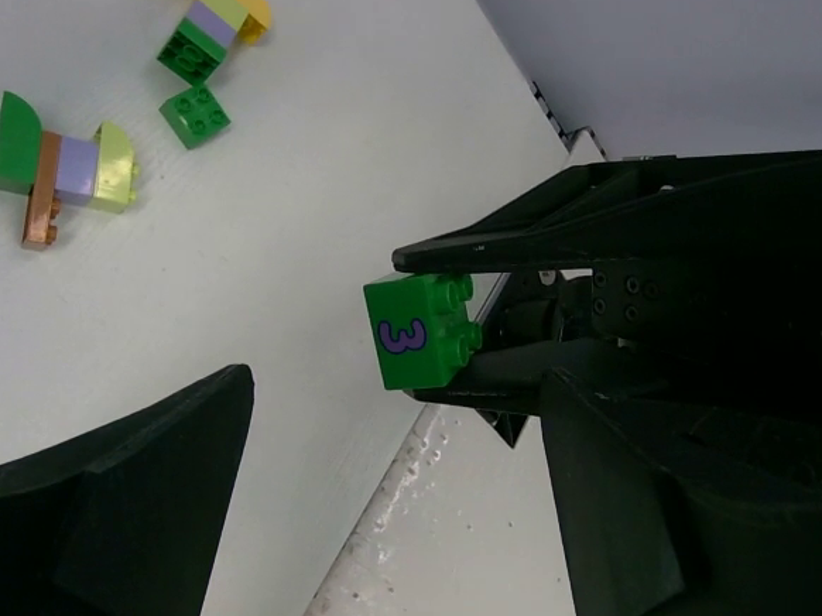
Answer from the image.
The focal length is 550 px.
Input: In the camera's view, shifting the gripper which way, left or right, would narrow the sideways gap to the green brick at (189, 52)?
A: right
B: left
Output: B: left
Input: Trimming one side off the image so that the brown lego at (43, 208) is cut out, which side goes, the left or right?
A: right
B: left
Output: B: left
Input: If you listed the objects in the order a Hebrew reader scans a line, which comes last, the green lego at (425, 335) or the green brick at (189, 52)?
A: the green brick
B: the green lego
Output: A: the green brick
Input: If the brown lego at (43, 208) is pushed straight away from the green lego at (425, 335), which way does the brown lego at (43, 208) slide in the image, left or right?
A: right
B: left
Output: B: left
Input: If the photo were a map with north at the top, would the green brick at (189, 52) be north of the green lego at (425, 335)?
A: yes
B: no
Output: A: yes
